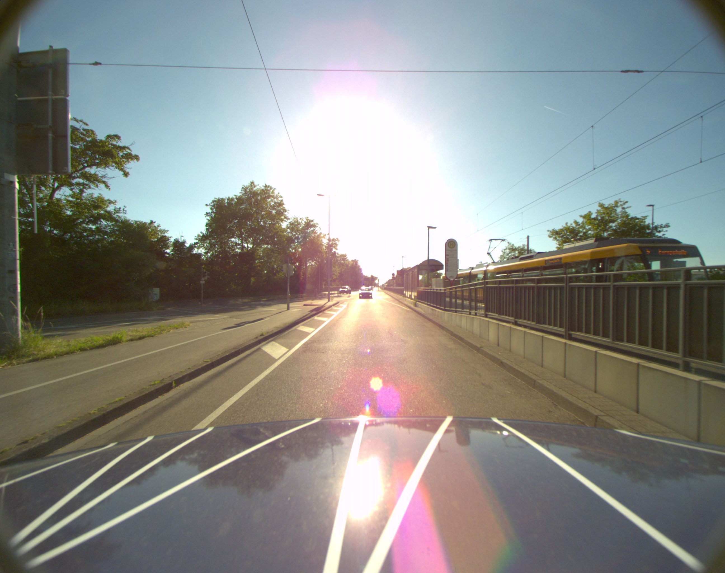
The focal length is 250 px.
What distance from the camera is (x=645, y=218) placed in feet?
104

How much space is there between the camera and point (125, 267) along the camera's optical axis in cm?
1791

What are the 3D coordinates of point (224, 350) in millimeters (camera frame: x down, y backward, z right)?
(1524, -6338, -3463)

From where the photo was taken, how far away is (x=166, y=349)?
6629 millimetres

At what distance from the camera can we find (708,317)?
2148mm

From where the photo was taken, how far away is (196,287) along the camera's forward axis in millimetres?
29029

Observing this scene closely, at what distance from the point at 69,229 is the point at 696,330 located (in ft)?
77.2

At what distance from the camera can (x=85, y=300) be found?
55.9 feet

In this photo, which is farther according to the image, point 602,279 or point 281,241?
point 281,241

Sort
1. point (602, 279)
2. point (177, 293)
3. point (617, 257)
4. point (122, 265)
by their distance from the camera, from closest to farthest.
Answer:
point (617, 257) → point (602, 279) → point (122, 265) → point (177, 293)

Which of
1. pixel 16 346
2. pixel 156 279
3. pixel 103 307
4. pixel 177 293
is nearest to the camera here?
pixel 16 346

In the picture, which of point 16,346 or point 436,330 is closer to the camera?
point 16,346

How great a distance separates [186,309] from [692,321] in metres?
24.1

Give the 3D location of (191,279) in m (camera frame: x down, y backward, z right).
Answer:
(-1.09, -28.71, -19.42)

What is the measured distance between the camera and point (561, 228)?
35.3 m

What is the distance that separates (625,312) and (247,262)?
37472 millimetres

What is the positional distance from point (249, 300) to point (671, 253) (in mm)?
30306

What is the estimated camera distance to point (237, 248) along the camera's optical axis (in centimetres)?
3786

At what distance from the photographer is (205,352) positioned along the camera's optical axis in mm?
6186

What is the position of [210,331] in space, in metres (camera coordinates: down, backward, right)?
(1.60, -9.78, -5.89)

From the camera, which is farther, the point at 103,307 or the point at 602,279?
the point at 103,307

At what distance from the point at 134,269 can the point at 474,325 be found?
2318 cm

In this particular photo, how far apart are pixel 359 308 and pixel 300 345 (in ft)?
37.0
